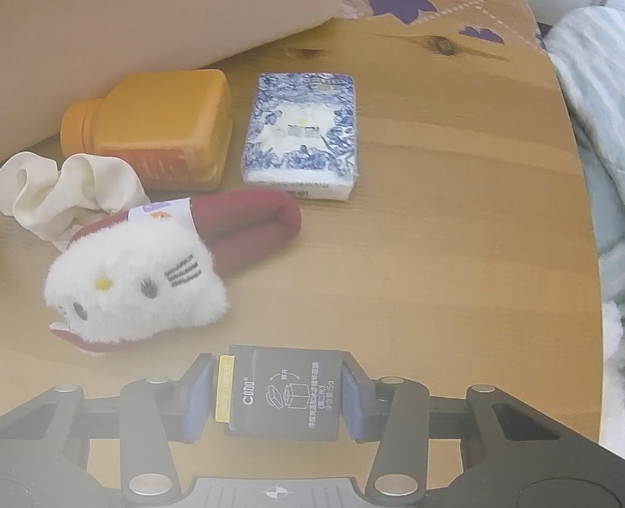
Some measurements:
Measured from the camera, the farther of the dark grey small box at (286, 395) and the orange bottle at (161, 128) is the orange bottle.
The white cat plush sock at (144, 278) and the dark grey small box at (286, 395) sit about 6.4 cm from each other.
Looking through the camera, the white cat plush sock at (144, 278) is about 11.3 cm away.
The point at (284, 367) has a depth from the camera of 10.6 cm.
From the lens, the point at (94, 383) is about 12.9 cm away.
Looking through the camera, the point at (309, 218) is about 15.8 cm away.
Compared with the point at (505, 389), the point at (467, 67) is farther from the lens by 5.7 cm.
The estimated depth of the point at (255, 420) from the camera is 9.9 cm.
